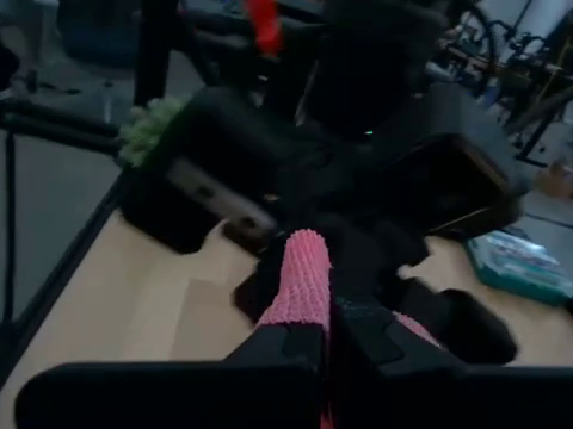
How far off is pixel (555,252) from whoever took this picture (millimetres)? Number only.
2763
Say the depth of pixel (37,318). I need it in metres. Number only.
0.35
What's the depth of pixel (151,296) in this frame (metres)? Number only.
0.41
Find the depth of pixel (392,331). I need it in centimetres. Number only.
7
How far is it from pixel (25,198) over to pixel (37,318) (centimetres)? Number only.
147
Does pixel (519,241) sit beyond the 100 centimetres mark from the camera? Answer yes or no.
no
